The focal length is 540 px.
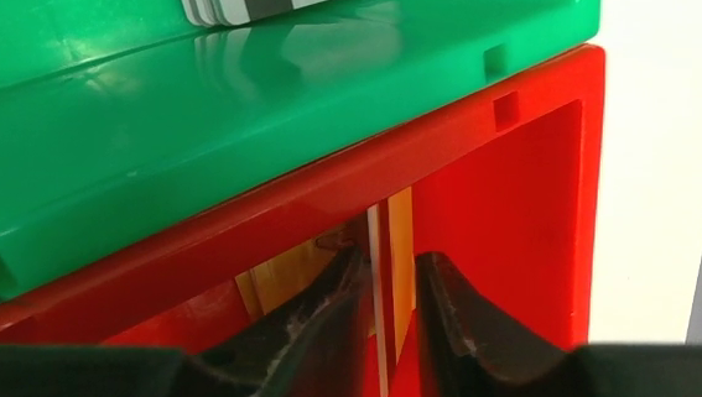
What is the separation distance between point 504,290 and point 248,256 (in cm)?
10.8

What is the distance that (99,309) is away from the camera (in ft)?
0.247

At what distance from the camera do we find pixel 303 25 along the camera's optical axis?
0.440 ft

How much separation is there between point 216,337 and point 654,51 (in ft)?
0.845

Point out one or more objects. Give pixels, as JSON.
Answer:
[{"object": "gold card", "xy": [400, 234]}]

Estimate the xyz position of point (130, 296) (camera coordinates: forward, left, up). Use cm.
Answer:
(7.7, 3.0, -1.4)

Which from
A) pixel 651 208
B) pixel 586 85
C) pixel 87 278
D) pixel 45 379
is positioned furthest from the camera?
pixel 651 208

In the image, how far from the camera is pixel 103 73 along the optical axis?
124 mm

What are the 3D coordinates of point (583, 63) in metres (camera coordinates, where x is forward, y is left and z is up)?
(0.115, -0.052, 0.030)

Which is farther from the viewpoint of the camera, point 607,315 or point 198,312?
point 607,315

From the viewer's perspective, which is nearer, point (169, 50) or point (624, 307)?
point (169, 50)

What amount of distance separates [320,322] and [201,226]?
2.5 cm

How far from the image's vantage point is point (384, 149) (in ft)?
0.307

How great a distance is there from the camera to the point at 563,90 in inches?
4.49

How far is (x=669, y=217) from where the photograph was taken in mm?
345

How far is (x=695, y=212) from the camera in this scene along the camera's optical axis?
0.367 metres

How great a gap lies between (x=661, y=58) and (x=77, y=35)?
10.99 inches

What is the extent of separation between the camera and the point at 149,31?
138mm
